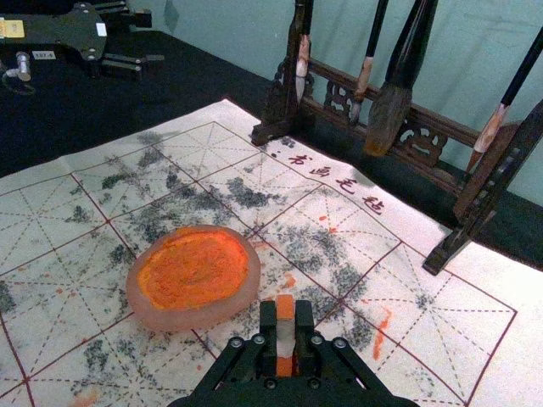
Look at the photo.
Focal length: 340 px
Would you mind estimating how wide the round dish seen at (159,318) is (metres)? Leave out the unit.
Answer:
0.102
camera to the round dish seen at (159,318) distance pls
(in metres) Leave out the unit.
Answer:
0.235
